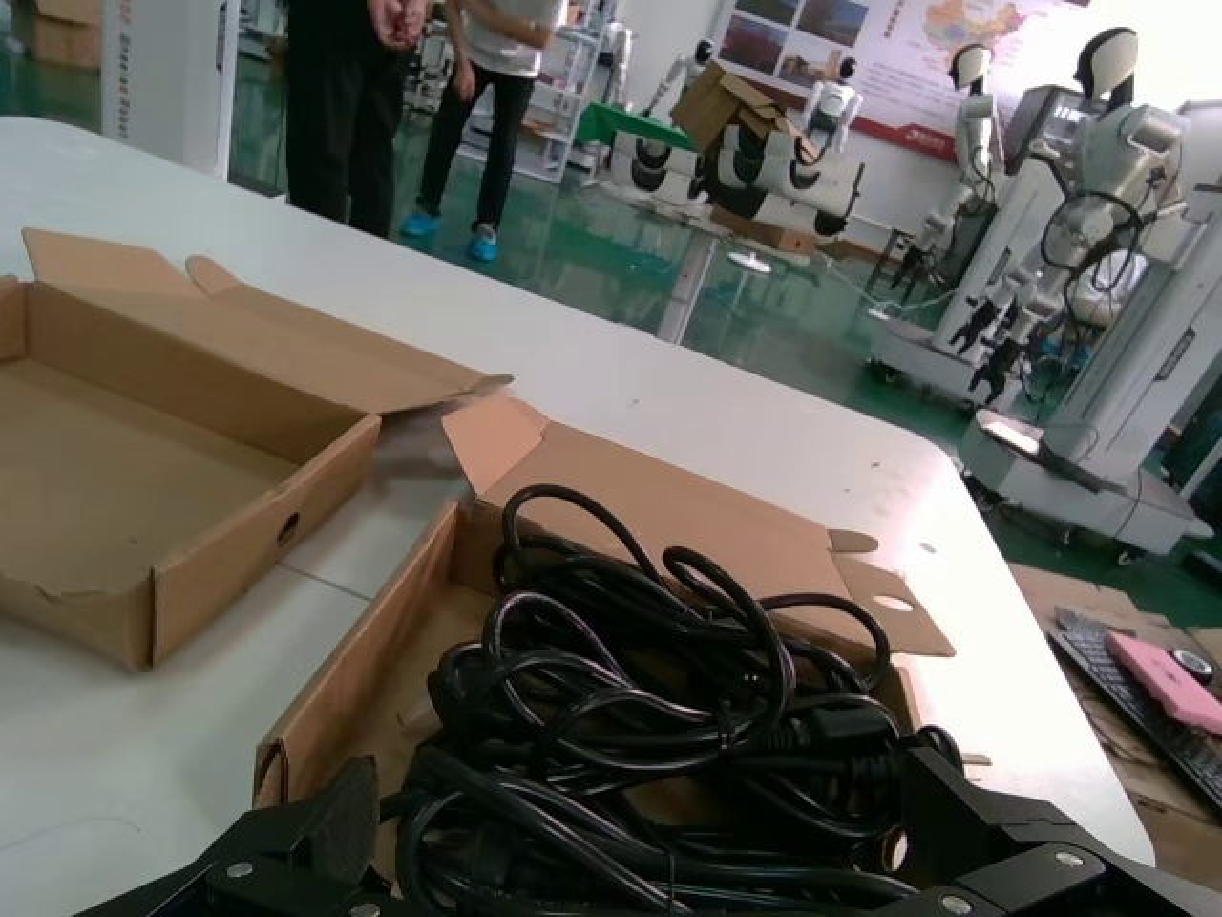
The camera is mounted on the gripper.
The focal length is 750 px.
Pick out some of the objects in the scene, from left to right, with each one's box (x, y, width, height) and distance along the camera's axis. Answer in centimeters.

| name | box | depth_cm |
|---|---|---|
| open cardboard box | [0, 231, 504, 438] | 44.0 |
| open cardboard box | [254, 397, 699, 411] | 32.5 |
| black power cable | [384, 485, 578, 432] | 28.9 |
| white metal shelf | [460, 0, 157, 183] | 446.8 |
| white humanoid robot | [603, 19, 31, 88] | 447.3 |
| white humanoid robot | [643, 40, 71, 77] | 450.4 |
| open cardboard box | [670, 61, 149, 101] | 165.4 |
| wall poster | [718, 0, 372, 159] | 445.2 |
| white humanoid robot | [802, 57, 59, 96] | 444.4 |
| white humanoid robot | [892, 44, 112, 244] | 308.6 |
| white humanoid robot | [955, 29, 231, 374] | 200.3 |
| black power cable | [1041, 174, 118, 118] | 203.2 |
| black keyboard | [1048, 623, 174, 193] | 95.5 |

